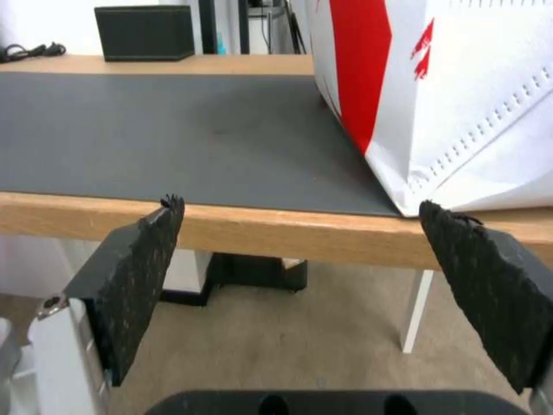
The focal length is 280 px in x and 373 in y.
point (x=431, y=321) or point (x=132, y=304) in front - point (x=132, y=304)
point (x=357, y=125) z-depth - 22.7 centimeters
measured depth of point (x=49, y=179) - 26.3 centimeters
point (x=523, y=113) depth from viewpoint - 18.4 centimeters
